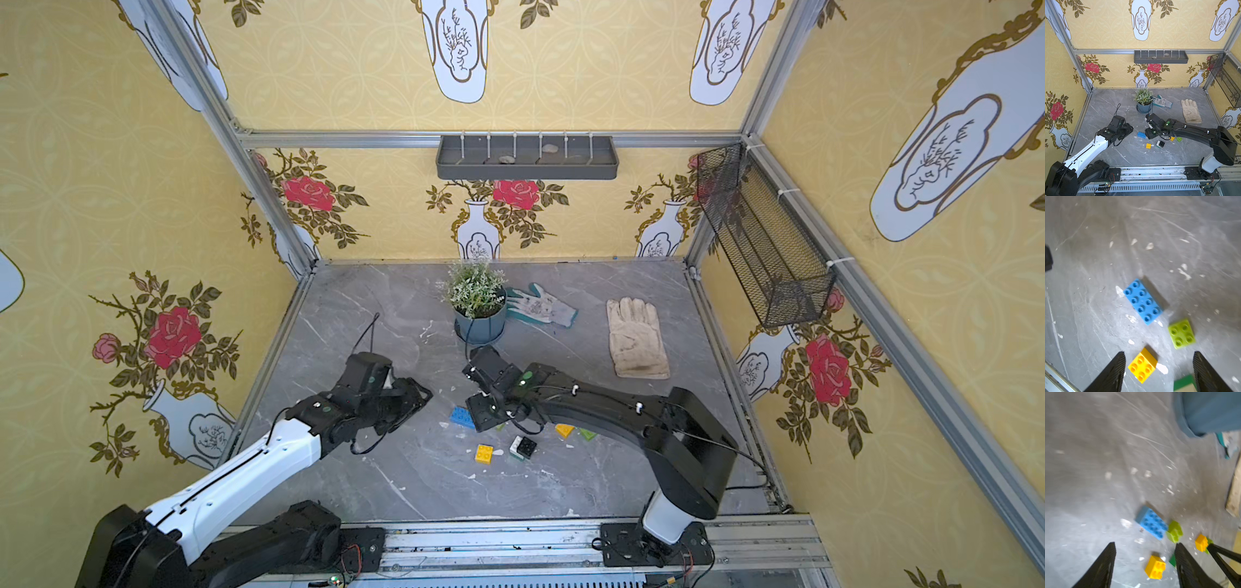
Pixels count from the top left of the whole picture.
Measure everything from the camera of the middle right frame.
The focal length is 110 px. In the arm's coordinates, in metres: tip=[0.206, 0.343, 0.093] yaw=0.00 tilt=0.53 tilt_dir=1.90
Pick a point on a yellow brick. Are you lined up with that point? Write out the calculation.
Yellow brick: at (1142, 365)
Going straight down, the gripper lands at: (1168, 329)
Gap right in the image ≈ -0.037 m
Gap up in the image ≈ -0.048 m
Image right, in the arm's axes = (cos(yaw), sin(yaw)) = (cos(0.00), sin(0.00)) = (1.000, 0.000)
Image up, in the arm's axes = (-sin(yaw), cos(yaw)) = (0.000, 1.000)
Move = gap right × image right + gap up × image up = -0.037 × (1.000, 0.000) + (-0.048) × (0.000, 1.000) = (-0.037, -0.048) m
New position = tip + move = (0.206, 0.343) + (-0.037, -0.048) = (0.169, 0.295) m
Distance to move = √((-0.037)² + (-0.048)²) = 0.061 m
Lined up (within 0.02 m)? 0.061 ≥ 0.02, so no
